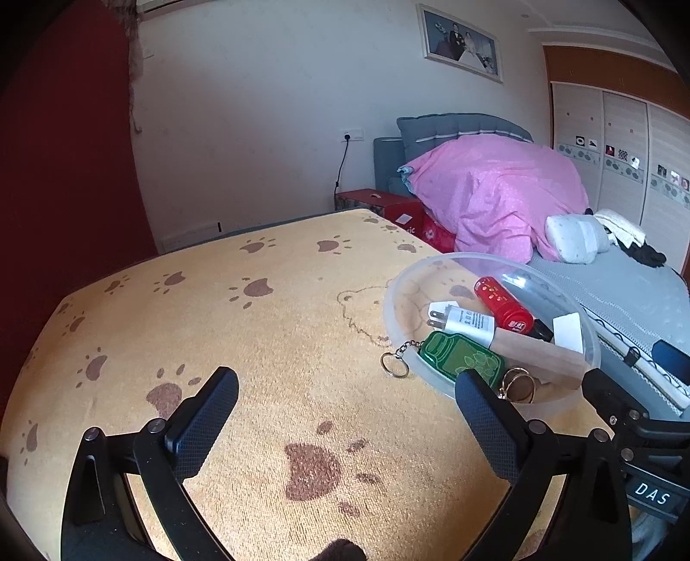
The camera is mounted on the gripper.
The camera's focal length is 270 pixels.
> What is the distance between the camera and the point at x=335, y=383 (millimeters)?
208 mm
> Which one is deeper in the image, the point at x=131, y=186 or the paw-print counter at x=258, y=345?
the point at x=131, y=186
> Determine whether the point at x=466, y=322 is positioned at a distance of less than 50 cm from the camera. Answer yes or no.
yes
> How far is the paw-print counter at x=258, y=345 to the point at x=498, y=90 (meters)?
3.032 m
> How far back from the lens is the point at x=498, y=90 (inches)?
68.8 in
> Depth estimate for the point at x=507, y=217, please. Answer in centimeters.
95.4 cm
